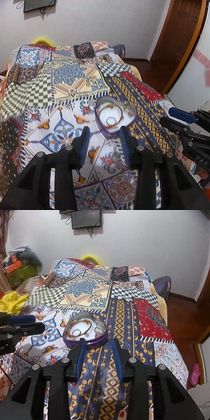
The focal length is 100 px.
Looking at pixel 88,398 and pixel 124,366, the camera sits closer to pixel 124,366.
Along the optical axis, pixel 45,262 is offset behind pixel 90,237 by 0.274 meters.
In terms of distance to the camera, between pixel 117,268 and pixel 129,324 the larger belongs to pixel 117,268.
